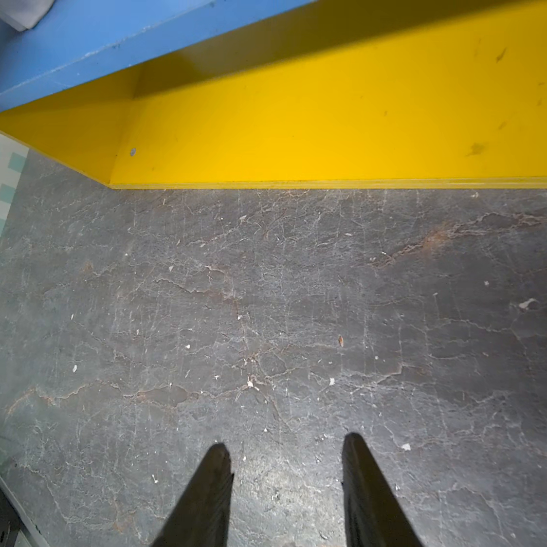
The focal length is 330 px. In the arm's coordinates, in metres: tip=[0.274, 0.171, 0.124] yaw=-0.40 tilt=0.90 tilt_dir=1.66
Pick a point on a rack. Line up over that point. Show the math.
Rack: at (376, 136)
Going straight down, the gripper lands at: (381, 430)
Offset right in the image ≈ 0.015 m
Offset up in the image ≈ 0.172 m
Image right, in the arm's axes = (cos(yaw), sin(yaw)) = (cos(-0.40), sin(-0.40)) = (0.921, -0.389)
Image up, in the arm's axes = (-sin(yaw), cos(yaw)) = (0.389, 0.921)
Move = offset right · image right + offset up · image up = 0.015 · (0.921, -0.389) + 0.172 · (0.389, 0.921) = (0.081, 0.153) m
New position = tip + move = (0.274, 0.171) + (0.081, 0.153) = (0.355, 0.324) m
Distance to move = √(0.081² + 0.153²) = 0.173 m
Lined up already (within 0.02 m)? 0.173 ≥ 0.02, so no
